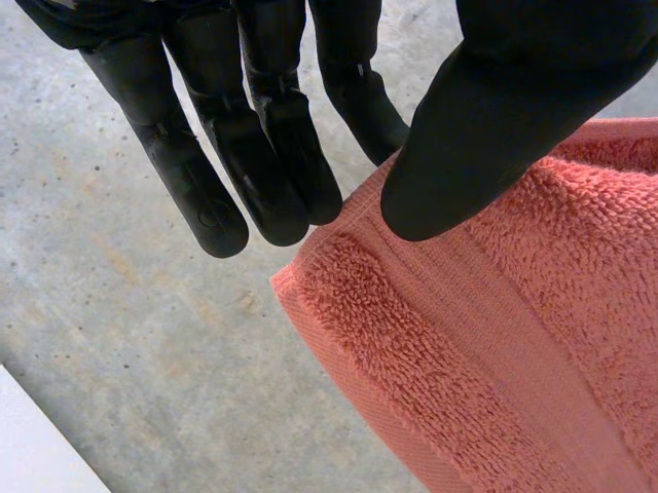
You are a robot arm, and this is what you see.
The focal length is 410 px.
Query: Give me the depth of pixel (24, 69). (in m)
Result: 0.691 m
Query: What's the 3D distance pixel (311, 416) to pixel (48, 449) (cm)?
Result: 36.0 cm
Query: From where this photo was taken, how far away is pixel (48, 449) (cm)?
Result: 54.5 cm
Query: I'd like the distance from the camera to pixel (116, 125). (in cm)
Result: 67.5 cm
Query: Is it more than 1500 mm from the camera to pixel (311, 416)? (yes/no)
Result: No
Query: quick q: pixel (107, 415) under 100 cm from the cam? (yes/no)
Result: Yes
